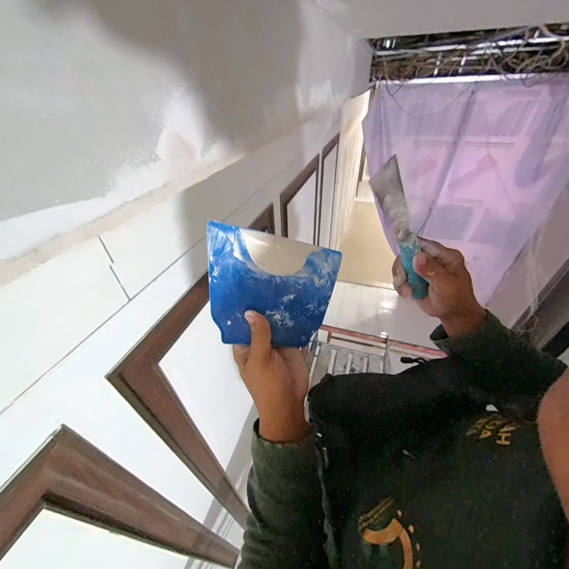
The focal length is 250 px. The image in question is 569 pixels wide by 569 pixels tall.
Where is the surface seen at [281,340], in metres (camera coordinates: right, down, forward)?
(-0.003, 0.068, 0.300)

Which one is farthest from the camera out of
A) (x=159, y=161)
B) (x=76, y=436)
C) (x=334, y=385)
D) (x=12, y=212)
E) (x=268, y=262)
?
(x=76, y=436)

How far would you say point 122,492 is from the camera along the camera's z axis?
61.6cm

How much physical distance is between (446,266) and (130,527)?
1003mm

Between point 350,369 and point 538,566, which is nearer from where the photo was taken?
point 538,566

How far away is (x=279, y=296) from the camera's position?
0.959ft

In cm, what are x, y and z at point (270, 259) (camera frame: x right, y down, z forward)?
(-1.6, -2.9, 28.7)

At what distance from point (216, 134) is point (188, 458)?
3.424 ft

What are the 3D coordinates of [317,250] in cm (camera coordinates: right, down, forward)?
(4.1, -4.4, 31.5)

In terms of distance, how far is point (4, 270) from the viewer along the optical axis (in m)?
0.130

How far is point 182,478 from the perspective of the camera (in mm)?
879

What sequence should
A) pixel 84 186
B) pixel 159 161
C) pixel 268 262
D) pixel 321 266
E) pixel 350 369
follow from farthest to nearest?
pixel 350 369, pixel 321 266, pixel 268 262, pixel 159 161, pixel 84 186

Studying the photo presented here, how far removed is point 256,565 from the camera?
235 mm

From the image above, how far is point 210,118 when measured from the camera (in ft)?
0.853

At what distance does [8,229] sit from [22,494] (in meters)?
0.565

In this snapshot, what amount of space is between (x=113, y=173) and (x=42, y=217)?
5.5 centimetres

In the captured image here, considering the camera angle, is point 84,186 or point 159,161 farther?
point 159,161

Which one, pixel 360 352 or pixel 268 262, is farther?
pixel 360 352

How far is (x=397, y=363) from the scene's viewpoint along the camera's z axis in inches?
57.20

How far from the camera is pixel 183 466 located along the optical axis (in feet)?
2.831

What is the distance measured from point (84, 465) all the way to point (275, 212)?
113.9 cm

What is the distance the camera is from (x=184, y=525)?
3.159 ft

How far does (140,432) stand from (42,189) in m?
0.705
